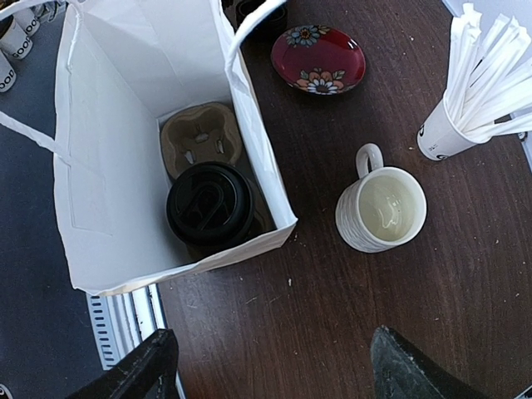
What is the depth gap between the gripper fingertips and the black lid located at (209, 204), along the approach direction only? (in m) 0.174 metres
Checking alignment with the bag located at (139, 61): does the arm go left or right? Left
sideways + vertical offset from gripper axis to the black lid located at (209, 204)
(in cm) 5.9 centimetres to the left; 2.3 centimetres down
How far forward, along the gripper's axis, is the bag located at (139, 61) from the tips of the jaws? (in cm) 22.3 centimetres
